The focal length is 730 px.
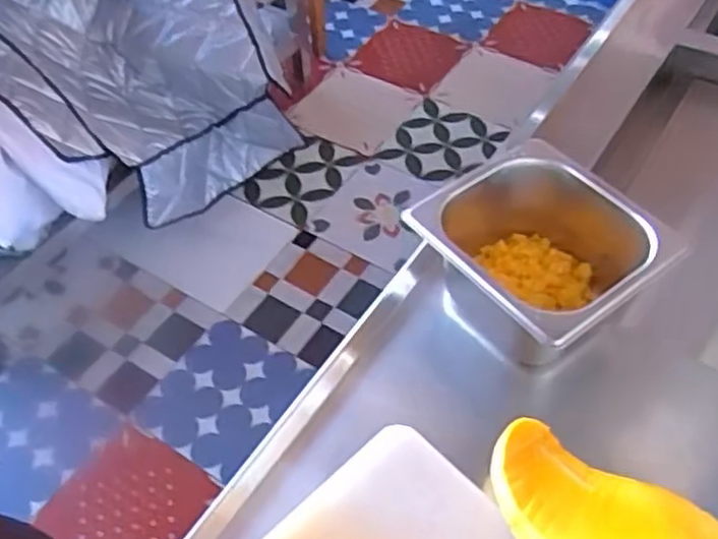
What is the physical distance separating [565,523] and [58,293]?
63.61 inches

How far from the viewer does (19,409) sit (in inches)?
62.26

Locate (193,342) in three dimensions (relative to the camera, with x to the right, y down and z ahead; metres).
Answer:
(-0.382, 0.168, 1.689)

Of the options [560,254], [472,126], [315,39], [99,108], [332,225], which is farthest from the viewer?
[315,39]

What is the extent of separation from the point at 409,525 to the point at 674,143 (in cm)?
67.8

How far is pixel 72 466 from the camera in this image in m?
1.47

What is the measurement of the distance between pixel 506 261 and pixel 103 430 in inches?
44.80

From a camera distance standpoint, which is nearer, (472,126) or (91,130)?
(91,130)

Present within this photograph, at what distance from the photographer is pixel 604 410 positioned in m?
0.79

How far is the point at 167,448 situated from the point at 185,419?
0.08 metres

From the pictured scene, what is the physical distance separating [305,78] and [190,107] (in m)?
0.57

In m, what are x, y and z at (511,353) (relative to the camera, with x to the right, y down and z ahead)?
(0.133, 0.074, 0.640)

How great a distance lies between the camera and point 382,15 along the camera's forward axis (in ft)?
8.45

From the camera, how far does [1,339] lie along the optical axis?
67.27 inches

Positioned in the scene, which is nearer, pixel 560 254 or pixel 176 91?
pixel 560 254

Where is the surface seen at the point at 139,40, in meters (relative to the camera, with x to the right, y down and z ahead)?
(-0.547, -0.573, 1.825)

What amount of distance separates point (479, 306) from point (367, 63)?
1927 millimetres

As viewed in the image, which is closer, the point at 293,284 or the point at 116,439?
the point at 116,439

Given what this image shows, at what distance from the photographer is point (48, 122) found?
1.49m

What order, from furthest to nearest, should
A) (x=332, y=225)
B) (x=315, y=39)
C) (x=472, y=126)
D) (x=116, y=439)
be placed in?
(x=315, y=39), (x=472, y=126), (x=332, y=225), (x=116, y=439)

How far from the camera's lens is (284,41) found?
7.342ft

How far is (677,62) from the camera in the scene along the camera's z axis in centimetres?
93.1

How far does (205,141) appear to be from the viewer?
75.75 inches
